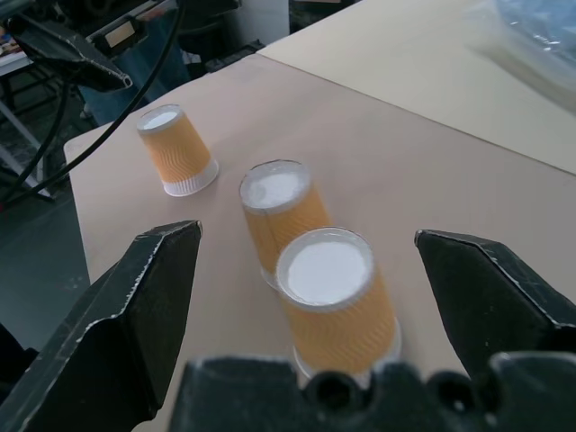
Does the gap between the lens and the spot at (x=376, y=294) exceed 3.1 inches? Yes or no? Yes.
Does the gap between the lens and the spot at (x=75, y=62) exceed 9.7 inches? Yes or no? No.
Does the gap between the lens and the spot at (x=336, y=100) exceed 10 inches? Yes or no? Yes.
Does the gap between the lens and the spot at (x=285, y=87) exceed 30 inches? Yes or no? No.
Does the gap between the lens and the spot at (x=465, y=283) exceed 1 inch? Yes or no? Yes.
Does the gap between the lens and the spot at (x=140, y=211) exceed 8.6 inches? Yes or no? Yes.
